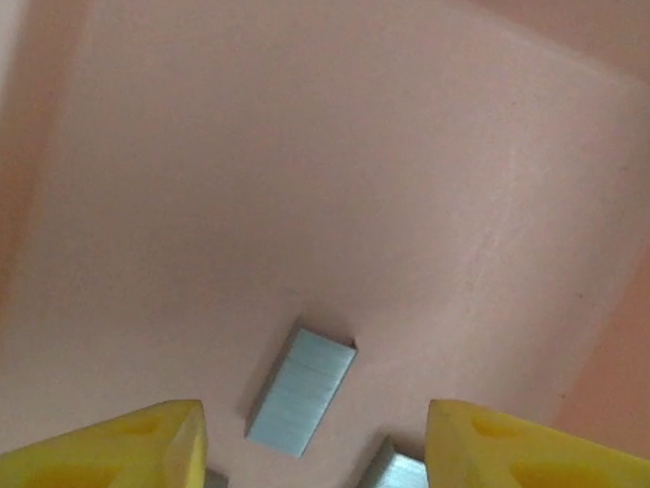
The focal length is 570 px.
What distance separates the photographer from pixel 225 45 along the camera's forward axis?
3.91 inches

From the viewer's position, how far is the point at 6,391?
117 millimetres

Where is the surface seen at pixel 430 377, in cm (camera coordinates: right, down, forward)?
(2.2, 2.8, 12.3)

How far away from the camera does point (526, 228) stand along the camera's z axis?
0.375 ft

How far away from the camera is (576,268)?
11.8 cm

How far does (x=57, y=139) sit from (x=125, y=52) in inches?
0.81

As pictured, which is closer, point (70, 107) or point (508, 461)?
point (508, 461)

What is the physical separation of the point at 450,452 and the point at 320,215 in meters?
0.049

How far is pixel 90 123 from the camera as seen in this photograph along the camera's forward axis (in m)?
0.101

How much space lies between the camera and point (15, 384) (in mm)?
116

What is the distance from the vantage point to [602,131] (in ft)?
0.360

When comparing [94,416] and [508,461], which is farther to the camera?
[94,416]

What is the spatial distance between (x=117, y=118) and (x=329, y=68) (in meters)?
0.040

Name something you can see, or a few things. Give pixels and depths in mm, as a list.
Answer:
- staples (301,393): 116 mm
- salmon-pink tray (417,131): 107 mm

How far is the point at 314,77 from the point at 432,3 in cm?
2.5

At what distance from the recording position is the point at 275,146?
0.105 meters

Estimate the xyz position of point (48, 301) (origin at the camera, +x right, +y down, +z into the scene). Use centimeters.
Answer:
(-5.5, 1.1, 11.1)

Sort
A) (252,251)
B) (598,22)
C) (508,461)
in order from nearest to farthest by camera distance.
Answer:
(508,461) < (598,22) < (252,251)
